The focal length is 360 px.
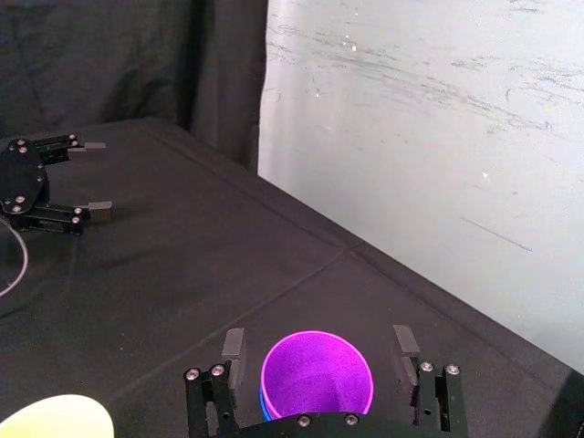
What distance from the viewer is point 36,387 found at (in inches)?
10.96

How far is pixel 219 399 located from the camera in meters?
0.142

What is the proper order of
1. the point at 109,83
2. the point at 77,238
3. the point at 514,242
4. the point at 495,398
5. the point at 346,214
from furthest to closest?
the point at 346,214
the point at 109,83
the point at 514,242
the point at 77,238
the point at 495,398

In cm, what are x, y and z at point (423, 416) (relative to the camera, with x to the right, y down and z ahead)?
(4.8, 7.2, 13.5)

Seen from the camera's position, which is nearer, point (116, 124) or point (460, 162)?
point (460, 162)

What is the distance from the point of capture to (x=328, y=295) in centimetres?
38.8

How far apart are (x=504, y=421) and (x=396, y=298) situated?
14.2 centimetres

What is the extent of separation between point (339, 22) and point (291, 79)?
0.185m

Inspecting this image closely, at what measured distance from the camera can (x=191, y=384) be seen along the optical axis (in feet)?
0.485

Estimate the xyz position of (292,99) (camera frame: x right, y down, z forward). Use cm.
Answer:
(-0.8, -30.3, 86.5)

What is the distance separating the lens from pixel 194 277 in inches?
15.50

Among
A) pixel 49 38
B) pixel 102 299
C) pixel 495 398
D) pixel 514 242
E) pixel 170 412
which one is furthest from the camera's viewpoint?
pixel 49 38

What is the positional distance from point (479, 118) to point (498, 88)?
0.162ft

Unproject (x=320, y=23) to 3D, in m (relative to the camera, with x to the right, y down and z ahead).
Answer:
(0.052, -0.415, 0.734)

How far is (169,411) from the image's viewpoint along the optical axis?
0.273 meters

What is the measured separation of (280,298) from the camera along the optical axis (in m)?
0.378

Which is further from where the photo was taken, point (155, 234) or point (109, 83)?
point (109, 83)

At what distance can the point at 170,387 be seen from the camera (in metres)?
0.288

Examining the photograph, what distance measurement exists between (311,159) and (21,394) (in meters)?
0.719

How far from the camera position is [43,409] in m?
0.189

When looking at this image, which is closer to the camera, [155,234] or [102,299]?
[102,299]

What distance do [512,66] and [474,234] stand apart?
0.893 ft

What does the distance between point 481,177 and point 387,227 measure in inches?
9.01
